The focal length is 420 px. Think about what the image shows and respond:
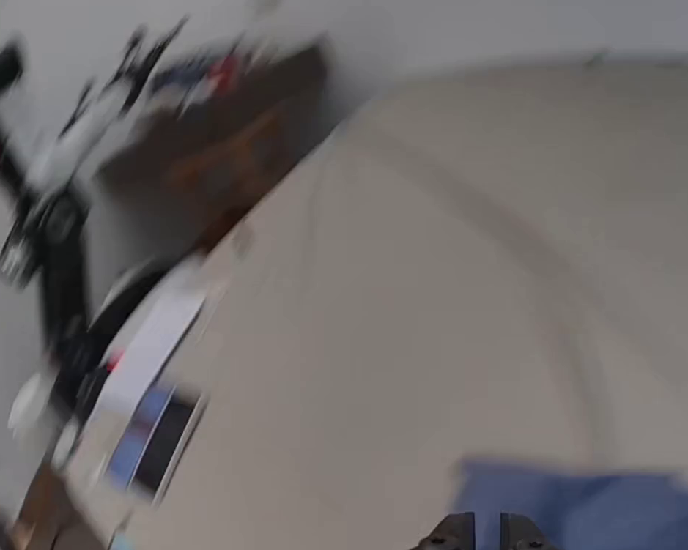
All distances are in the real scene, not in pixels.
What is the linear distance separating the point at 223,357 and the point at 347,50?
4.275 ft

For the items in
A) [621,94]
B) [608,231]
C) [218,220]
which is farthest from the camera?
[218,220]

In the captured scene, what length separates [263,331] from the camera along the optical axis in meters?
0.615

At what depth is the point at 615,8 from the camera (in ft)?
2.945

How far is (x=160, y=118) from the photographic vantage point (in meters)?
1.384

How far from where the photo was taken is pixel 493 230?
0.561 meters

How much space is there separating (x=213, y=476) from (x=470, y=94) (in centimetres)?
107.5

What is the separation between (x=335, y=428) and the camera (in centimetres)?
42.9

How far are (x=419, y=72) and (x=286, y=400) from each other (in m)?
1.295

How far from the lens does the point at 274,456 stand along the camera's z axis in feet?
1.434

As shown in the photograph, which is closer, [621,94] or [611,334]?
[611,334]

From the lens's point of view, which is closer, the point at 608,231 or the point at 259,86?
the point at 608,231

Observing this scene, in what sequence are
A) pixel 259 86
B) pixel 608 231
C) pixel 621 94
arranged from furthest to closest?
pixel 259 86
pixel 621 94
pixel 608 231

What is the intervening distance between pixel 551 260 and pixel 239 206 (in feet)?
3.930

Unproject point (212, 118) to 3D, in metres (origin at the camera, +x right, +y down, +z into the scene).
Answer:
(-0.433, -0.481, 1.245)

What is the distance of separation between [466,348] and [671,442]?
23.3 cm

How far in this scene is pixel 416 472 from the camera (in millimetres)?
349

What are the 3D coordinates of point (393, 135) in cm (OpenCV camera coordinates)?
(10.4, -34.3, 100.3)

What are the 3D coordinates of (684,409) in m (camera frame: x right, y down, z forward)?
(0.291, 0.115, 0.262)

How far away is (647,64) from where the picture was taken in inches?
35.80

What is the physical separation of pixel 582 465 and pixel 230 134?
129.8cm

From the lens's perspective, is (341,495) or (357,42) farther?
(357,42)

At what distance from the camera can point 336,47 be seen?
4.895 feet
